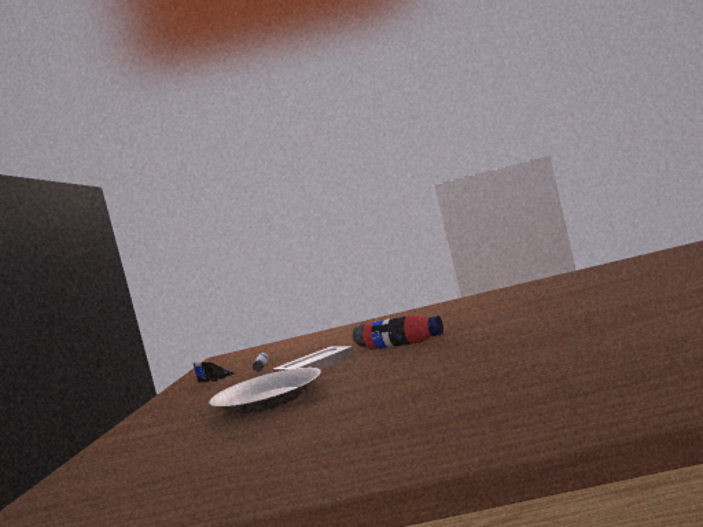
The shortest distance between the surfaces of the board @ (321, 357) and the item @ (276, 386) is 1.9 cm.
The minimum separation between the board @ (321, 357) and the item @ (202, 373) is 15.2 cm.
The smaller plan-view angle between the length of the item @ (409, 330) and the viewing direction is 62 degrees.
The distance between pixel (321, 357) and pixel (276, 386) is 10.6 cm.
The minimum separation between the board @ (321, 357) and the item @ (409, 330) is 2.1 cm.
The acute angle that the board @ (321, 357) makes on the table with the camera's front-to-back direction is 52 degrees.
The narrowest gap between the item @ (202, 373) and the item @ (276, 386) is 18.9 cm.
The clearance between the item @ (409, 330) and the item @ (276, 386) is 13.5 cm.
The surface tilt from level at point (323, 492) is 0 degrees.
